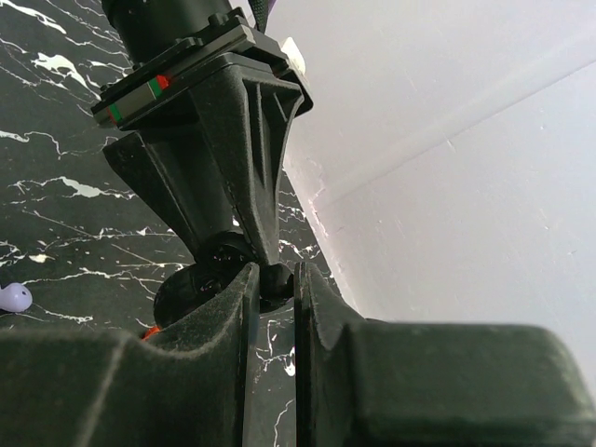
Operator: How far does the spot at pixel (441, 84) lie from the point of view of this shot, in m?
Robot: About 0.529 m from the camera.
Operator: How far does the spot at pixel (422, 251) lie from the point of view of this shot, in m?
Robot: About 0.531 m from the camera.
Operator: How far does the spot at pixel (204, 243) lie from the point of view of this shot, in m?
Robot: About 0.161 m from the camera.
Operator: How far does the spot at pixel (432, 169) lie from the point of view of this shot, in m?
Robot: About 0.530 m from the camera.
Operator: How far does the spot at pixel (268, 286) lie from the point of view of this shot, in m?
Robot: About 0.144 m from the camera.
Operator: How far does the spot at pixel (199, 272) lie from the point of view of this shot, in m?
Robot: About 0.160 m from the camera.
